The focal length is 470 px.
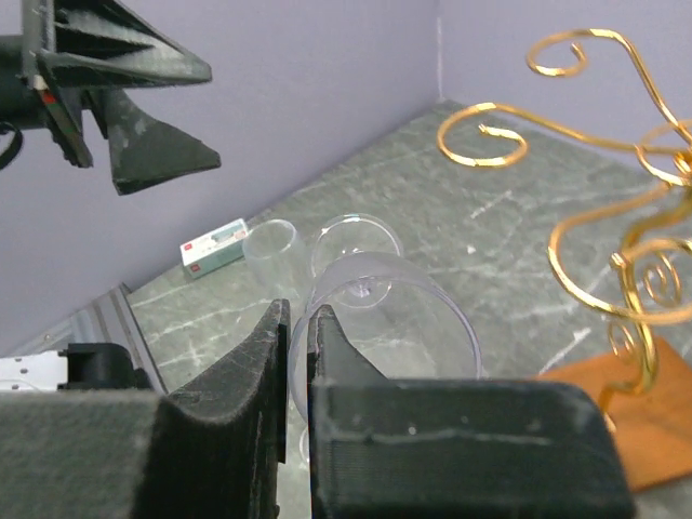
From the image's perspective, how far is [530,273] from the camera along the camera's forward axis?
0.600 m

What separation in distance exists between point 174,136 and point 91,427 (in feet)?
1.137

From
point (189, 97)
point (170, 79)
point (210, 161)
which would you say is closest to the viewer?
point (170, 79)

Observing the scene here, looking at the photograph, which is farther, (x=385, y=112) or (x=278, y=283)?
(x=385, y=112)

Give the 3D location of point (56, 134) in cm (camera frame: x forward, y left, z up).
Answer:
(27.2, 17.4, 7.5)

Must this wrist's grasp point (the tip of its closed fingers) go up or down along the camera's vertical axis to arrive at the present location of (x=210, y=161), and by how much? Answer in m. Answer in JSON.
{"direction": "up", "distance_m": 0.091}

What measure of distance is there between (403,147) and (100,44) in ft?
2.162

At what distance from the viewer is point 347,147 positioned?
88.3 centimetres

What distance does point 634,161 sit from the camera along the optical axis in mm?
693

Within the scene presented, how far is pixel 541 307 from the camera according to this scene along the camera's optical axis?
0.561 metres

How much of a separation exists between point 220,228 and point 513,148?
0.496m

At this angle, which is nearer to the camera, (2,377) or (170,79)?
(170,79)

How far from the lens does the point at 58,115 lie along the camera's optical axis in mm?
254

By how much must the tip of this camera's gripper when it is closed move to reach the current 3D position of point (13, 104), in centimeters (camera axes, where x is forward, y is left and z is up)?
(11.6, 18.4, 11.0)

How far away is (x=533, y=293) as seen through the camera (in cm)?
57.8

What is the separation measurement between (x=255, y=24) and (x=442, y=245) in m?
0.418

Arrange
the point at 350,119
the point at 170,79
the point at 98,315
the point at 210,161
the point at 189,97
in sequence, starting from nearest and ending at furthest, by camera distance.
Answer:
1. the point at 170,79
2. the point at 210,161
3. the point at 189,97
4. the point at 98,315
5. the point at 350,119

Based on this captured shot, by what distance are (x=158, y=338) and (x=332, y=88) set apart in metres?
0.497

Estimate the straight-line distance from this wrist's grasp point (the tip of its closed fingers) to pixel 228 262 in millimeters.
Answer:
611

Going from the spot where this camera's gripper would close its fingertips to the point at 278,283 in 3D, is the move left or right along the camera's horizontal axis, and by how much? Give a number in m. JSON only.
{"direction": "left", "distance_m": 0.057}

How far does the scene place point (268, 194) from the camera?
2.728ft

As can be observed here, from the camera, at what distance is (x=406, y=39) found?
840mm

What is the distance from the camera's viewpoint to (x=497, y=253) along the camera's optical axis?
0.634 m

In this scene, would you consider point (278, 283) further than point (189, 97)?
No

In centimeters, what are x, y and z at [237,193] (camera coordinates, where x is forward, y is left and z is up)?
(79.4, 18.7, 11.4)

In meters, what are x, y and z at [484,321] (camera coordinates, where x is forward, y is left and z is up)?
(0.565, -0.164, -0.074)

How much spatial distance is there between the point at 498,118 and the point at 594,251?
13.73 inches
